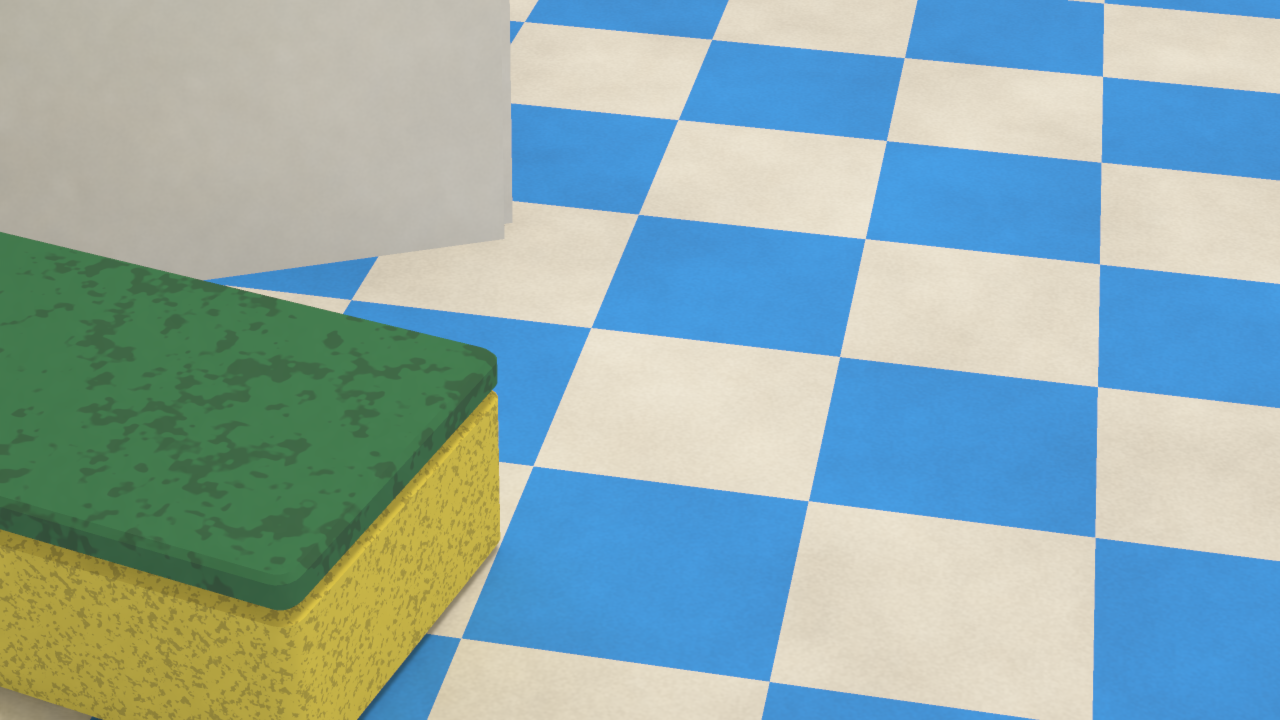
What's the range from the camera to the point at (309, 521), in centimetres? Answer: 29.0
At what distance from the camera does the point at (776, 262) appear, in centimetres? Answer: 43.2
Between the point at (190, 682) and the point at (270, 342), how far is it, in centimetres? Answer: 5.9
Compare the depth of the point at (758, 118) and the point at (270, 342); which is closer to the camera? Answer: point at (270, 342)
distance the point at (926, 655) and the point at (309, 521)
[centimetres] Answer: 9.9
